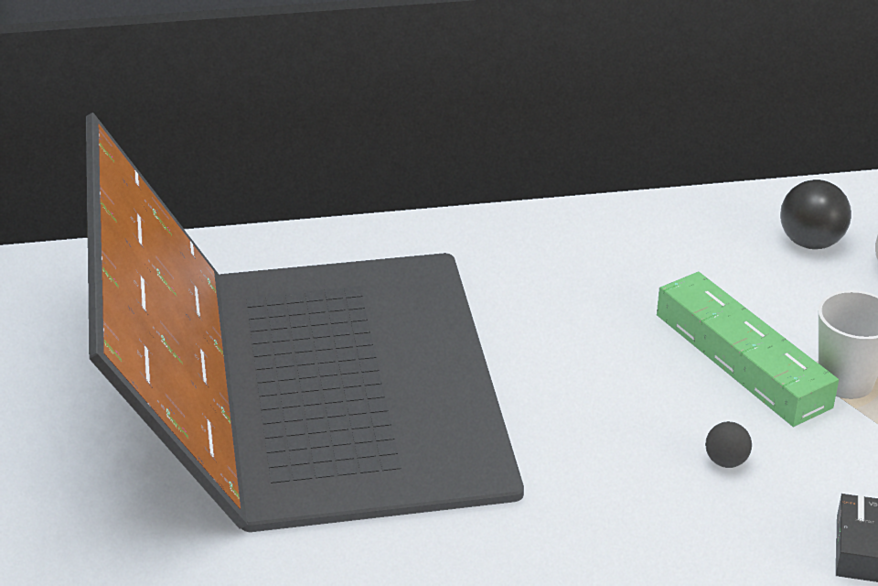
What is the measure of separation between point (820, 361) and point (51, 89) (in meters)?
0.885

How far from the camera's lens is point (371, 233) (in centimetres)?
177.0

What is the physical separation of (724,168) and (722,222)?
0.327 meters

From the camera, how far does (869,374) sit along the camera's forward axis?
1.544 m

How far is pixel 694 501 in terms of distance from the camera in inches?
57.34

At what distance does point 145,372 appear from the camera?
1.362 m

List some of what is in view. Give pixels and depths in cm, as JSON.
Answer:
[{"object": "ball", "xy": [728, 444], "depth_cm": 146.5}]

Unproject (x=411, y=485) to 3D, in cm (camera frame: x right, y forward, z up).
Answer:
(-2.3, 145.2, -16.2)

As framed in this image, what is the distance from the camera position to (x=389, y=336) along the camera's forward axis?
5.295 ft

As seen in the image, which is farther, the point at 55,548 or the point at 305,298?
the point at 305,298

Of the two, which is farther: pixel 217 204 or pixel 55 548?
pixel 217 204

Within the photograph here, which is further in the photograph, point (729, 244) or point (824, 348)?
point (729, 244)

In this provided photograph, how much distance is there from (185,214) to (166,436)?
706mm

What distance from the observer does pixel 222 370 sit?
5.092 ft

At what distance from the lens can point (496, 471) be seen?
1467 mm

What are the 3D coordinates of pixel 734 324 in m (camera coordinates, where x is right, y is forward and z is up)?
(0.274, 1.594, -0.029)

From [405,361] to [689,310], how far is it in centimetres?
27.0

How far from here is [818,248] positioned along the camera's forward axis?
1.734 meters
